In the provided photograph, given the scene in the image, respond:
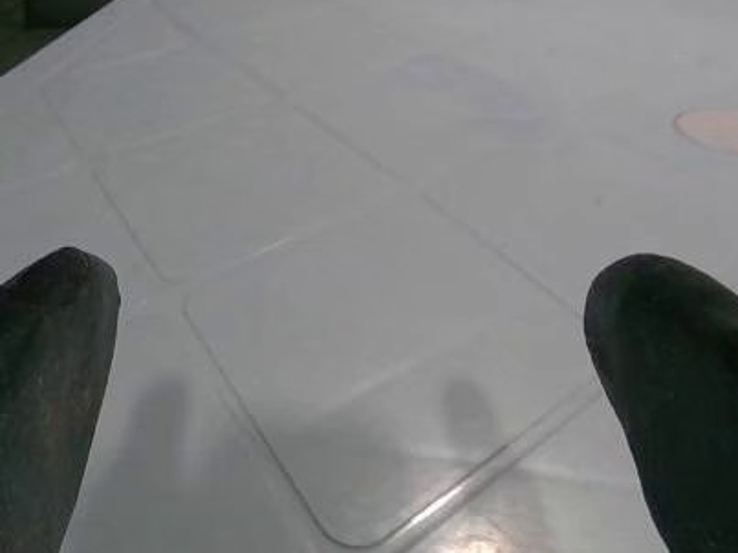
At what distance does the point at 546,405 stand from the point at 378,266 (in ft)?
0.254

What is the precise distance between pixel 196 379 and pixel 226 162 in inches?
5.48

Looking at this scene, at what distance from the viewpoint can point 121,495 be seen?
176 mm

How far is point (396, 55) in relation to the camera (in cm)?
44.1

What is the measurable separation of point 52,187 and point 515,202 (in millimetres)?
189

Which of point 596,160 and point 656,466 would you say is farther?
point 596,160

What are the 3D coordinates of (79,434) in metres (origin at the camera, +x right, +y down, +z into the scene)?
(-0.035, 0.019, 0.087)

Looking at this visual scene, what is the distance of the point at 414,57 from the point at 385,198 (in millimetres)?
172

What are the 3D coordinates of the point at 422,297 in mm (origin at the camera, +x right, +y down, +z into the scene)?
(16, 6, 245)

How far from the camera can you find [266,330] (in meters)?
0.229

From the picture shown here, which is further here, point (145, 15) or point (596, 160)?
point (145, 15)

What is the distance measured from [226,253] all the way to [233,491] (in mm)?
103

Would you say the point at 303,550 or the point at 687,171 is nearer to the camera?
the point at 303,550

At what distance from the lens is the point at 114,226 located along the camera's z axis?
0.274 m

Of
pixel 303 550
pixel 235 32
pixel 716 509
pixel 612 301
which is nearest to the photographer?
pixel 716 509

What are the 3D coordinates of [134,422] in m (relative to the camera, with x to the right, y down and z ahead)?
(-0.063, 0.039, 0.195)

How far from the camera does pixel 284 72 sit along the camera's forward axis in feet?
1.362

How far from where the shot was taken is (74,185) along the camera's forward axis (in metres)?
0.299

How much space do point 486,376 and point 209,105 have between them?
0.225m

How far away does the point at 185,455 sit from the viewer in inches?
7.38

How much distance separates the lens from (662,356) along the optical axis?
0.090 metres

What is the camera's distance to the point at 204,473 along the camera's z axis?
0.183 meters

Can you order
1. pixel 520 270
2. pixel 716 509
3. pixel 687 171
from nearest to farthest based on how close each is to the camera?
pixel 716 509, pixel 520 270, pixel 687 171
